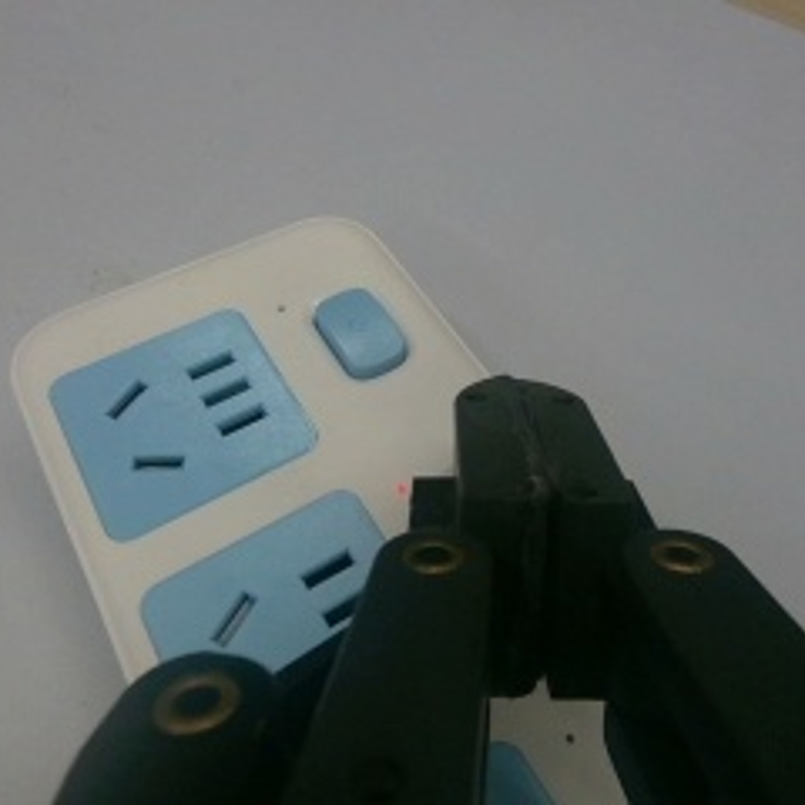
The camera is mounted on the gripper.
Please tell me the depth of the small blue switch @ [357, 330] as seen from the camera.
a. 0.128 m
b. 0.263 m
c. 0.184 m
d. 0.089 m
a.
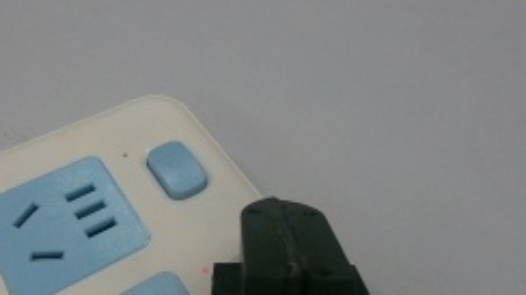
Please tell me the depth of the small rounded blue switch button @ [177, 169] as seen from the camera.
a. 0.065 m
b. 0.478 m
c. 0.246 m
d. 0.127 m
d.
